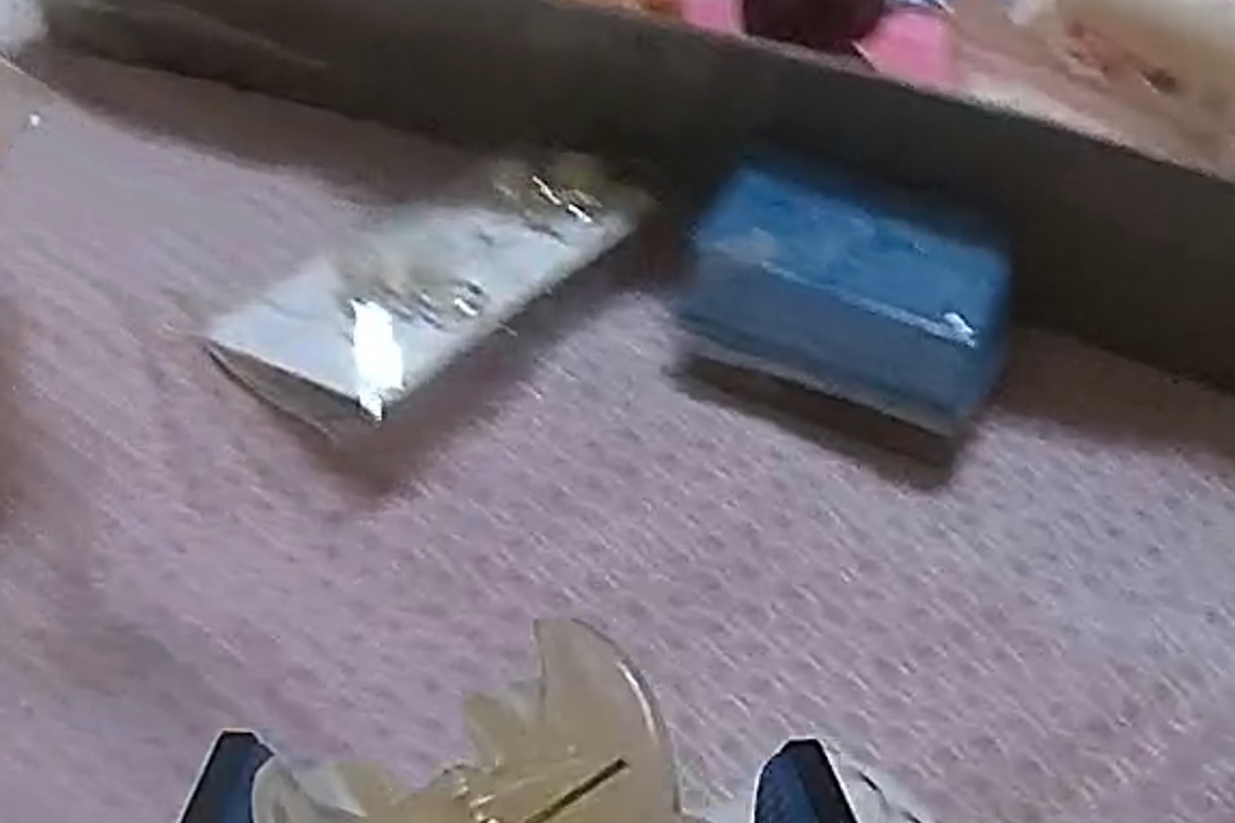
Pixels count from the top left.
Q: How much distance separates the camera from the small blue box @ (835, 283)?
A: The camera is 0.171 m from the small blue box @ (835, 283).
